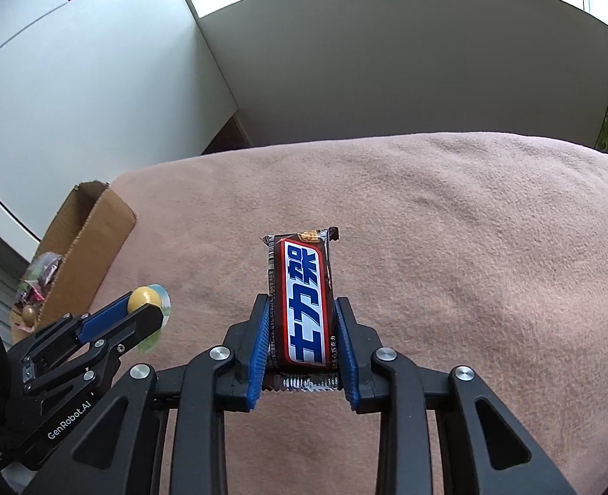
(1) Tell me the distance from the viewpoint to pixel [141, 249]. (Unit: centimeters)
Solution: 25.9 cm.
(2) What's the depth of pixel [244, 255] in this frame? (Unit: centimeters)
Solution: 20.8 cm.
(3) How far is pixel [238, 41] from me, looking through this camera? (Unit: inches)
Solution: 20.4 in.
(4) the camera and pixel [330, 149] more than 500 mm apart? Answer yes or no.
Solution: No.
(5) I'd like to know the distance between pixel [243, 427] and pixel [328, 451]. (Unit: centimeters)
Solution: 5.5 cm.
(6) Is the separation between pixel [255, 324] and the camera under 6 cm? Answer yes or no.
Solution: No.
